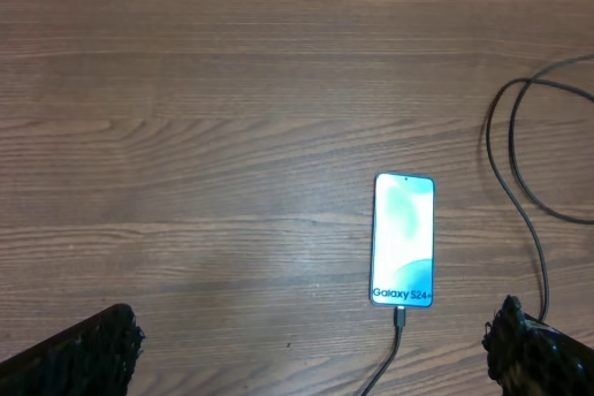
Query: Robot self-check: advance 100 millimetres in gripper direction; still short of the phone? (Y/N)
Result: Y
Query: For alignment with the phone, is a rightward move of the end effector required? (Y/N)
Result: Y
